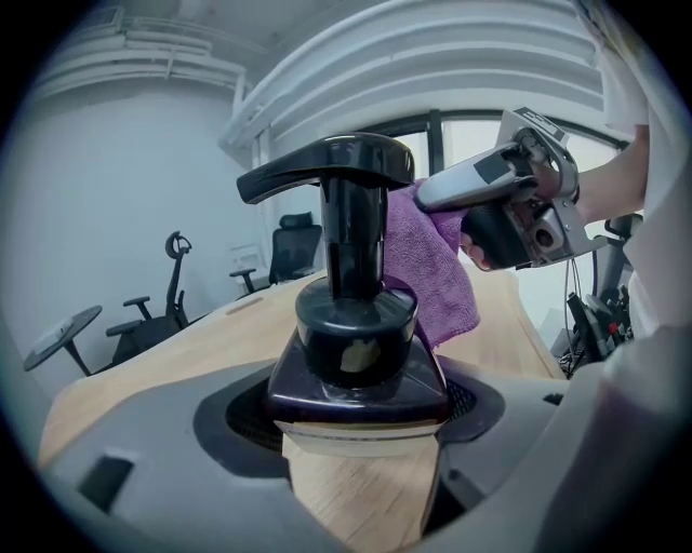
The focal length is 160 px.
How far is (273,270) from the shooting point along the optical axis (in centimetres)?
140.2

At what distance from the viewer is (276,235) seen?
1469 mm

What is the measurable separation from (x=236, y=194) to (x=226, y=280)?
1.001m

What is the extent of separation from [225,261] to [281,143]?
1.467m

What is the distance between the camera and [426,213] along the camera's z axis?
0.373 feet

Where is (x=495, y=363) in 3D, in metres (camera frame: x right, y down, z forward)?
(0.225, 0.137, 0.190)

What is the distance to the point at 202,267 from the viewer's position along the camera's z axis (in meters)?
1.384

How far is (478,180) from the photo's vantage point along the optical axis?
0.087m

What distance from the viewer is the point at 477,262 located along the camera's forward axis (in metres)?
0.136

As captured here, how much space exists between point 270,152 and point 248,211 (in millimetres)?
729

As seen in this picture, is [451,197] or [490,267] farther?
[490,267]

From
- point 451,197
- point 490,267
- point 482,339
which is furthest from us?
point 482,339

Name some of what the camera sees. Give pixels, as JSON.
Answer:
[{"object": "soap dispenser", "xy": [355, 325]}]

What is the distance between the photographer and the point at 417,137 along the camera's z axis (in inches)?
39.99

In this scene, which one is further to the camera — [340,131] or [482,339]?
[340,131]

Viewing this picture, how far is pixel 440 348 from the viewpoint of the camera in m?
0.244

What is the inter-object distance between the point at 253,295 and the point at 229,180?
1.849 m

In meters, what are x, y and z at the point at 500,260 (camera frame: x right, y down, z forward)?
(0.139, -0.015, 0.123)
